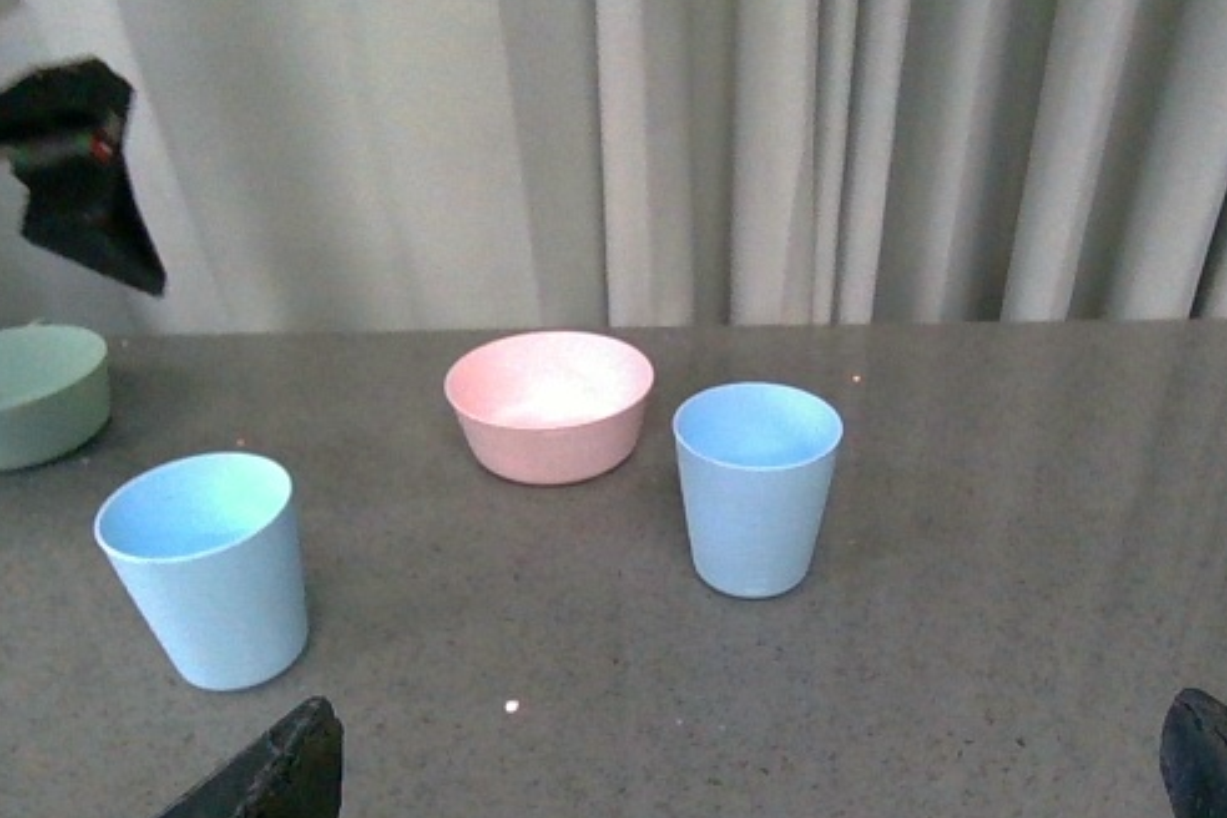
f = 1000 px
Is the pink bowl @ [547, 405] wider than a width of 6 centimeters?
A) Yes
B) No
A) Yes
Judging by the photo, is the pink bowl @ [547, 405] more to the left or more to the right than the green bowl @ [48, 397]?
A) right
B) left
A) right
